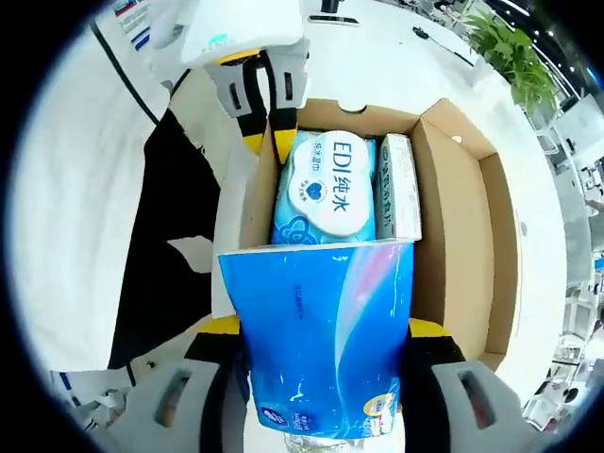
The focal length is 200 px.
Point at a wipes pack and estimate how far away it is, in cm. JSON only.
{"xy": [324, 207], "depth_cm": 17.1}
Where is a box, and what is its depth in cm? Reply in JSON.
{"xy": [466, 250], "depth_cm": 15.9}
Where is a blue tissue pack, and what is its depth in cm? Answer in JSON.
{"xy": [324, 309], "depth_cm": 7.9}
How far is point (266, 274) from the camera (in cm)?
8.1
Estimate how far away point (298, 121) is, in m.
0.19
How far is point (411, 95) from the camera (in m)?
0.30
